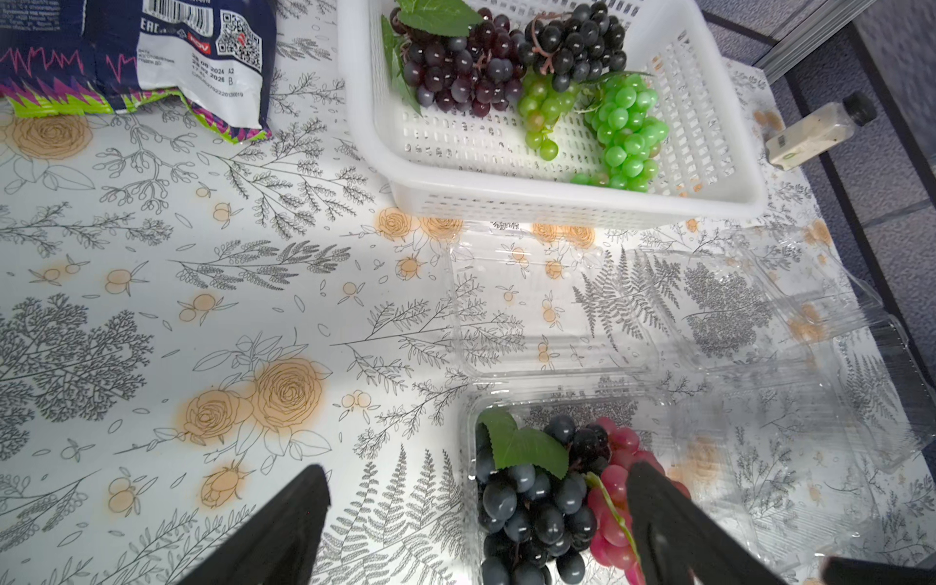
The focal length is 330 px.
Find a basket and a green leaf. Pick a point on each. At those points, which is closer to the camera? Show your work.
Basket: at (469, 151), depth: about 31.8 cm
Green leaf: at (521, 445), depth: about 20.3 cm
Comparison: 20.3 < 31.8
Closer to the camera: green leaf
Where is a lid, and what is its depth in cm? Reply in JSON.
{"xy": [859, 106], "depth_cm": 43.3}
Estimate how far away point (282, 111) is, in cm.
27.0
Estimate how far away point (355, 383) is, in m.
0.233
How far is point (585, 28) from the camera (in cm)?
30.0
